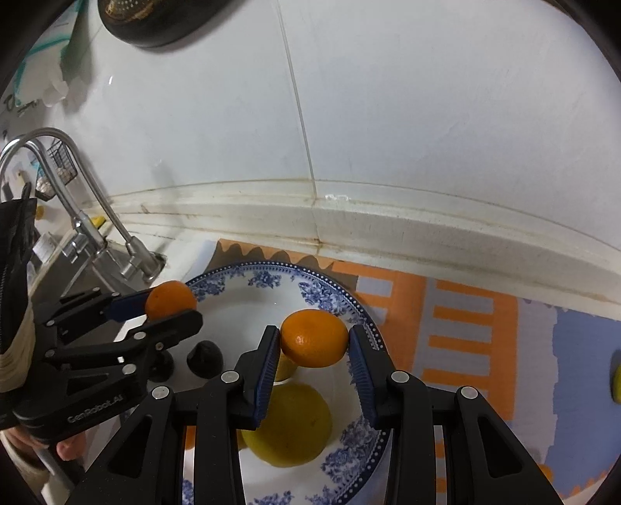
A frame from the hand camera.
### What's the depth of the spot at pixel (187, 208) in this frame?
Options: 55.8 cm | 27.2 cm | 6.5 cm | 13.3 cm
27.2 cm

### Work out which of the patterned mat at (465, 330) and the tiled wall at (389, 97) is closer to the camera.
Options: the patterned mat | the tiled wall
the tiled wall

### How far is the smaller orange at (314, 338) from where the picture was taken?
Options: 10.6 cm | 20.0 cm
10.6 cm

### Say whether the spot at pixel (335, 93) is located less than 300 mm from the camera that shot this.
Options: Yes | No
Yes

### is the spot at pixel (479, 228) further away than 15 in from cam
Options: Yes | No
No

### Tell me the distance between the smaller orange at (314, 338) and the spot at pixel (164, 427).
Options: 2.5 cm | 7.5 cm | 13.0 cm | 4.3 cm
7.5 cm

